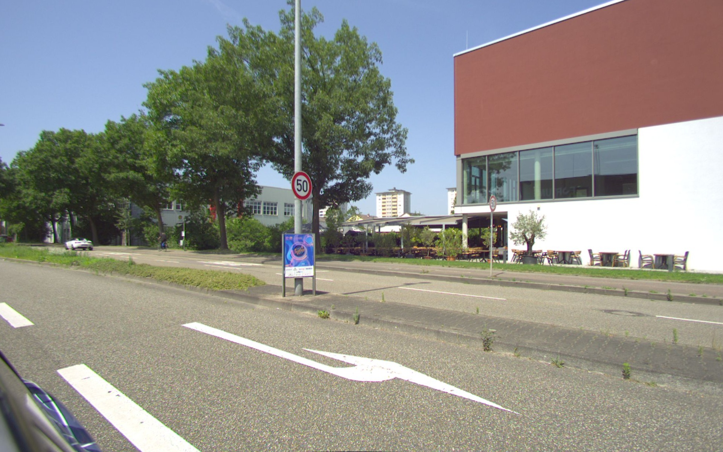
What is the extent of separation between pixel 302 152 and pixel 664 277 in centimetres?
2187

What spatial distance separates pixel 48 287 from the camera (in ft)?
34.4

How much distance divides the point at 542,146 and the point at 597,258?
23.4 feet

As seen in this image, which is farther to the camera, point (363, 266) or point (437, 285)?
point (363, 266)

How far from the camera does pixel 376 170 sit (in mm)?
22853

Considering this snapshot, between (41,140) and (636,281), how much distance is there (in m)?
68.1

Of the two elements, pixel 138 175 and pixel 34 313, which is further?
pixel 138 175

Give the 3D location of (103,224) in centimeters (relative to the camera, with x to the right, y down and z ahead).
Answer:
(-4029, -5, 5990)

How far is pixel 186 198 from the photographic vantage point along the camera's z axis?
34.2 metres

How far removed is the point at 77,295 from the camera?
30.0 feet

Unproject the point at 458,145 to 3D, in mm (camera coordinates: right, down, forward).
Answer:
(7256, -5399, 26517)

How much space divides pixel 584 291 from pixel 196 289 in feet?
36.2

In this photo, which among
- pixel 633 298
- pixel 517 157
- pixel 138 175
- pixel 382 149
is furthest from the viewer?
pixel 138 175

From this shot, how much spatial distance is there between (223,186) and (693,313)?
30623 millimetres

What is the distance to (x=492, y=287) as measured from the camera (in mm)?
12566

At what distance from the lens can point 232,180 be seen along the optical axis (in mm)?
28982

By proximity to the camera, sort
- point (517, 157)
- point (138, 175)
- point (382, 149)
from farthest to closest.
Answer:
point (138, 175) > point (517, 157) > point (382, 149)

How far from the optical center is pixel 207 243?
44.5m

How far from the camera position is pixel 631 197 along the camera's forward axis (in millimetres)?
19976

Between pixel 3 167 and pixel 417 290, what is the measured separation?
2901 inches

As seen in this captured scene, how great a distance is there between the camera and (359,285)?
39.3 feet

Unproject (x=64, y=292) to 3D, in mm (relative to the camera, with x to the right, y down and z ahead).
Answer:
(-7414, 1684, 9550)

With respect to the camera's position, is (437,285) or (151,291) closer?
(151,291)
